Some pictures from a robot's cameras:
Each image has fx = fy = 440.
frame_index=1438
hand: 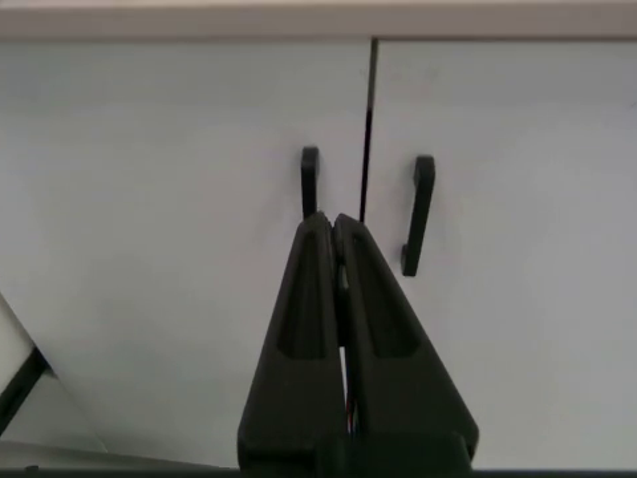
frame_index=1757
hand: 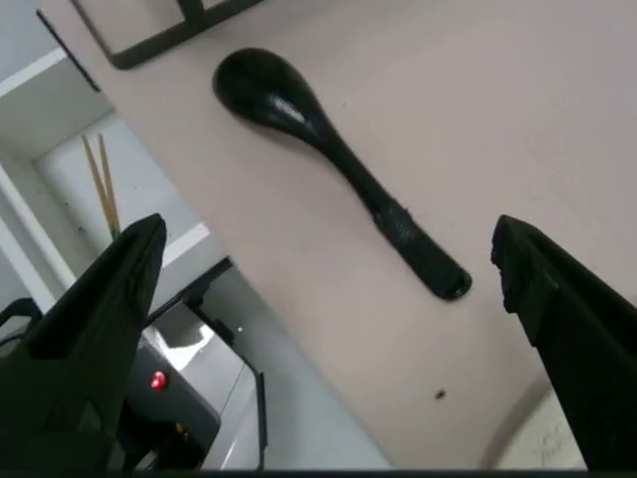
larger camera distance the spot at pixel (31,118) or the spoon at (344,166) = the spot at pixel (31,118)
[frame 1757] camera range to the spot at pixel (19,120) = 22 inches
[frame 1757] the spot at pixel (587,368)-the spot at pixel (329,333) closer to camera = the spot at pixel (587,368)
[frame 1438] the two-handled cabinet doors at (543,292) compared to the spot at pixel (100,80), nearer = the spot at pixel (100,80)
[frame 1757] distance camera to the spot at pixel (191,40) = 8 inches
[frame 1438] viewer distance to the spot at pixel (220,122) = 12 inches
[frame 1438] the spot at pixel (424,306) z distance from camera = 18 inches
